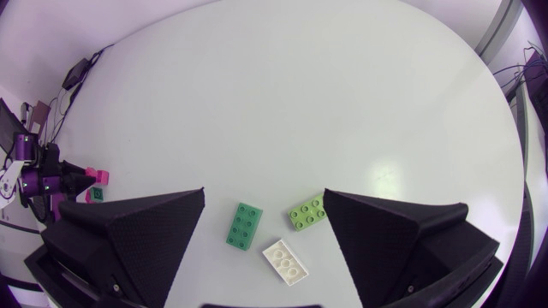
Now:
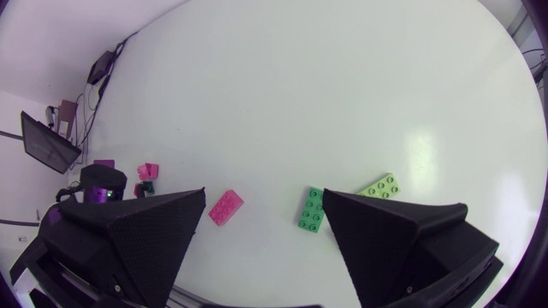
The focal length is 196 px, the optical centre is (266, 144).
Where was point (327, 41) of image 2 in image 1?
[273, 62]
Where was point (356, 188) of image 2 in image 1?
[289, 206]
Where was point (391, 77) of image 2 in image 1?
[333, 95]
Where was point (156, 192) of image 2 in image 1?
[104, 199]
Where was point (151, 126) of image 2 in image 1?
[108, 136]
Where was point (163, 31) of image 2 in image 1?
[135, 47]
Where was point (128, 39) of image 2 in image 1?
[104, 50]
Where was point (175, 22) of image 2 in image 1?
[145, 40]
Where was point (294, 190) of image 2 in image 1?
[224, 205]
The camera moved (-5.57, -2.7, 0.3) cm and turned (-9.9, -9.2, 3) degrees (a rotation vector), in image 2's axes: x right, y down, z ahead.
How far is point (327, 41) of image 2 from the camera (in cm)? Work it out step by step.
In image 1: (273, 62)
Lens distortion: too large to triangulate
Estimated depth ≈ 31.2 cm
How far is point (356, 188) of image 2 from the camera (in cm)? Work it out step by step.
In image 1: (289, 206)
Lens distortion: too large to triangulate
Estimated depth ≈ 26.3 cm
